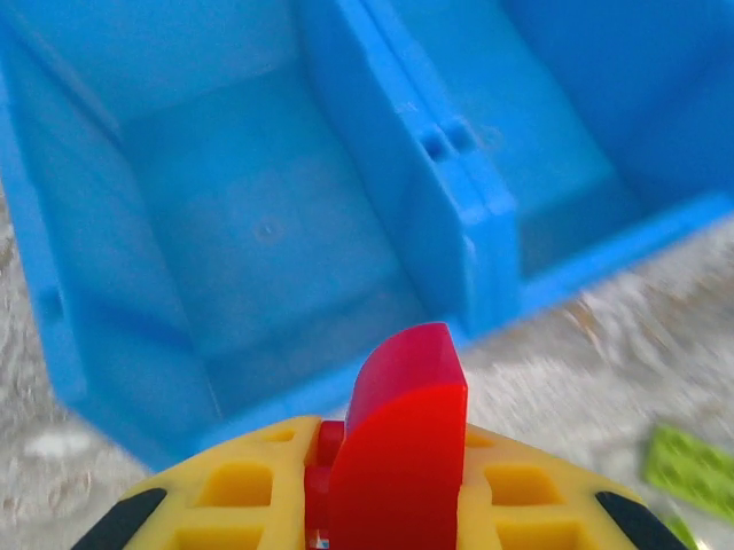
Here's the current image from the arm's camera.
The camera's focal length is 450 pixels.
Say the depth of the red brick at <404, 441>. A rough figure will do. Answer: approx. 6 centimeters
Say the depth of the spot at <693, 212>. A rough figure will do. Answer: approx. 22 centimeters
Say the depth of the spot at <141, 398>. A rough figure will do. Answer: approx. 17 centimeters
Say the depth of the spot at <690, 272>. A rough figure will do. Answer: approx. 27 centimeters
Say the depth of the spot at <36, 418>. A rough figure will do. Answer: approx. 24 centimeters
Say the depth of the spot at <111, 199>. A rough figure will do. Answer: approx. 22 centimeters
the spot at <630, 350> further than 20 centimeters from cam Answer: yes
Let me know the depth of the spot at <661, 481>. A rough figure will do. Answer: approx. 23 centimeters
